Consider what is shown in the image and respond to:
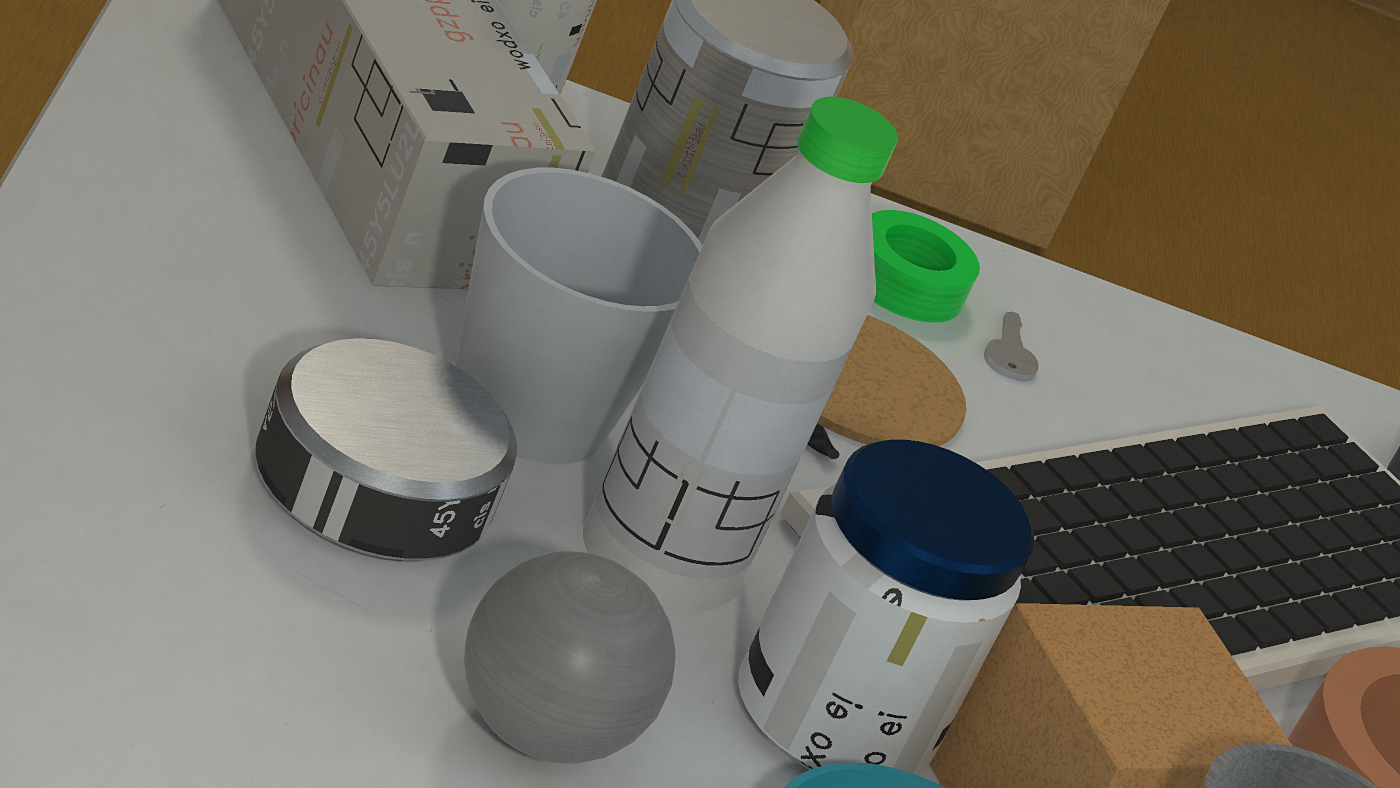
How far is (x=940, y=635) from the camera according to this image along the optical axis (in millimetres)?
1031

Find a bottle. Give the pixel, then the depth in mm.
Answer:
[746, 367], 1059 mm

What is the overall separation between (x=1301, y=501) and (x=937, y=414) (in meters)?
0.15

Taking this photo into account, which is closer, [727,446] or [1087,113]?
[727,446]

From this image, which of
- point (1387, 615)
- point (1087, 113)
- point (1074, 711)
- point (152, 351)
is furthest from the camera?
point (1087, 113)

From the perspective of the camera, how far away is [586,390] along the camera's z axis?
113.3 cm

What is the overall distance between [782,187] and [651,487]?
11.8 centimetres

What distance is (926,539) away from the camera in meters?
1.02

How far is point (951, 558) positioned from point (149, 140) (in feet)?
1.29

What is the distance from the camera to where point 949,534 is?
3.381 feet

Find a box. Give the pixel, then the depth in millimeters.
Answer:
(1102, 702), 1026 millimeters

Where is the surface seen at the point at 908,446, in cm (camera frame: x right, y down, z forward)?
(6.9, 1.7, 106.4)

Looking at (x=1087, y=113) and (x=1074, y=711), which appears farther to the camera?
(x=1087, y=113)

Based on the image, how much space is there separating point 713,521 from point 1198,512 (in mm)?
249

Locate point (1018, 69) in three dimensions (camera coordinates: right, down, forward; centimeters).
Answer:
(30.8, -31.4, 312.5)

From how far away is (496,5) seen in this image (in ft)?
4.18

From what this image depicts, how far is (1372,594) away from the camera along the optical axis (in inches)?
49.31

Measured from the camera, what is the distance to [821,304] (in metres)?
1.05

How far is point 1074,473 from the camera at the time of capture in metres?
1.25
